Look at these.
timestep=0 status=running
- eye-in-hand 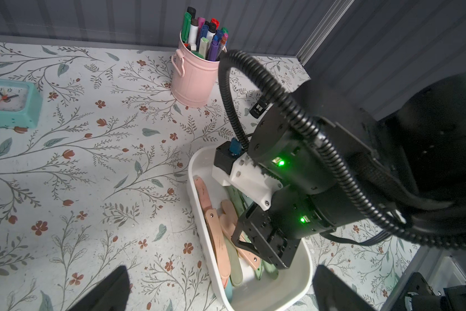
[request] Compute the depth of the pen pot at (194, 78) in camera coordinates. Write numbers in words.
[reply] thirty-seven centimetres
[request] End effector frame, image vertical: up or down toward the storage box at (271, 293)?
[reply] down
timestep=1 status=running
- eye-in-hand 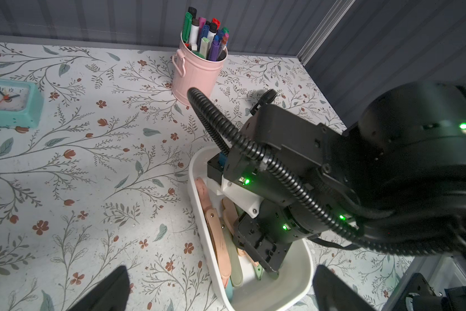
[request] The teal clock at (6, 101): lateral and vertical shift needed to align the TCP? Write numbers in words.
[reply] left by thirty-one centimetres, then up by five centimetres
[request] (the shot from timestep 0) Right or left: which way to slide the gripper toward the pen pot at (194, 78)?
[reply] left
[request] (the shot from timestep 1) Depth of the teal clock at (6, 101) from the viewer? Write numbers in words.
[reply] twenty-seven centimetres
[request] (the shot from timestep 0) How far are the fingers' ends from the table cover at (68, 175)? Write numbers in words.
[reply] thirty centimetres
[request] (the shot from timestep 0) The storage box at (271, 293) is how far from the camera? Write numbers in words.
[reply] twenty-nine centimetres
